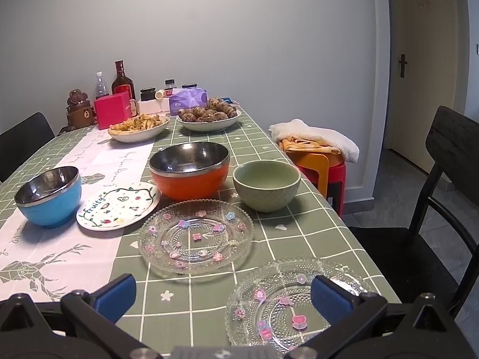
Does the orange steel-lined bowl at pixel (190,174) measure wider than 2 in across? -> yes
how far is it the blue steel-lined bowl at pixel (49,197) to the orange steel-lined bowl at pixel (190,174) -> Estimated: 8.8 in.
